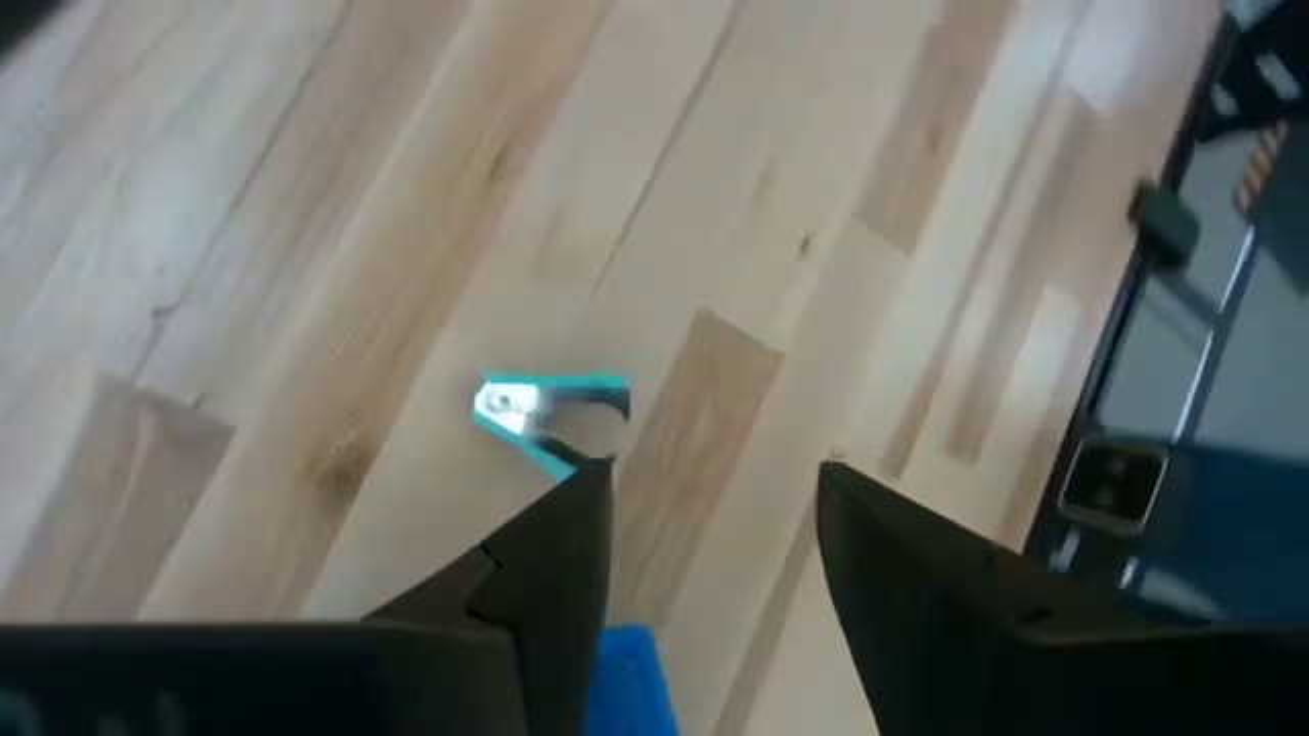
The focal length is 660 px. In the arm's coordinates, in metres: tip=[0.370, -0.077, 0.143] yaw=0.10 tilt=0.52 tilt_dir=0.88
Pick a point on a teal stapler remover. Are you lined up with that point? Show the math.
Teal stapler remover: at (547, 401)
Going straight down, the gripper lands at: (543, 430)
Gap right in the image ~ 0.002 m
Gap up in the image ~ 0.010 m
Image right, in the arm's axes = (cos(yaw), sin(yaw)) = (cos(0.10), sin(0.10)) = (0.995, 0.100)
Image up, in the arm's axes = (-sin(yaw), cos(yaw)) = (-0.100, 0.995)
Move = gap right * image right + gap up * image up = 0.002 * (0.995, 0.100) + 0.010 * (-0.100, 0.995) = (0.001, 0.010) m
Goal = tip + move = (0.370, -0.077) + (0.001, 0.010) = (0.371, -0.067) m
Distance to move = sqrt(0.001**2 + 0.010**2) = 0.010 m
Lined up (within 0.02 m)? 0.010 < 0.02, so yes
